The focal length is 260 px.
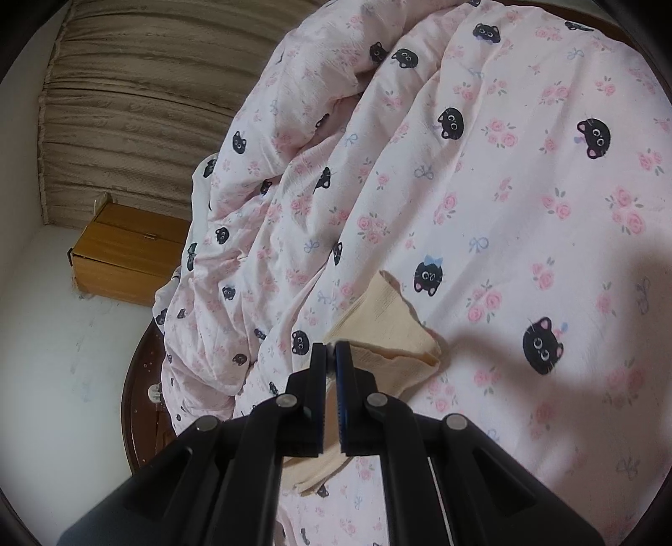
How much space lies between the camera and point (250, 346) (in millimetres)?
457

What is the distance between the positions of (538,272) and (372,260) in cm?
14.9

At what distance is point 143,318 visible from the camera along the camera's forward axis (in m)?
1.677

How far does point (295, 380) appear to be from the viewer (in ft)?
0.313

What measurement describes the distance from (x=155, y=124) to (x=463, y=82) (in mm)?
1952

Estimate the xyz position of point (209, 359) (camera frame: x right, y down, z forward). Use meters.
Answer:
(-0.237, 0.151, 0.460)

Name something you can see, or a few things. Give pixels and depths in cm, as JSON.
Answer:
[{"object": "bedding", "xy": [525, 168], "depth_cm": 12.6}, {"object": "wooden cabinet", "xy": [122, 252], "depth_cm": 142.6}, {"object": "bunched duvet", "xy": [269, 210], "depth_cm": 31.2}]

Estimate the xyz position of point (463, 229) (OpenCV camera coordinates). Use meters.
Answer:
(0.100, -0.040, 0.172)

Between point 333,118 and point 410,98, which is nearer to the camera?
point 410,98

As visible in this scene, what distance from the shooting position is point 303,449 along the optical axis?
68 mm

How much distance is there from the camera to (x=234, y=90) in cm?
127.2

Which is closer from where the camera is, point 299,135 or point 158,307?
point 299,135

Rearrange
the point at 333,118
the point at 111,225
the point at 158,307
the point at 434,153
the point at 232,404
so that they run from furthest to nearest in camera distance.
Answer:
1. the point at 111,225
2. the point at 158,307
3. the point at 232,404
4. the point at 333,118
5. the point at 434,153

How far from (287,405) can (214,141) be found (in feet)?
6.403

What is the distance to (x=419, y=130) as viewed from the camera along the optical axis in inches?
7.55

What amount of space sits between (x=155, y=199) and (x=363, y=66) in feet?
6.993

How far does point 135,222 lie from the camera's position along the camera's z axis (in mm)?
1626

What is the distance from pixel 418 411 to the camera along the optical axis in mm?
185
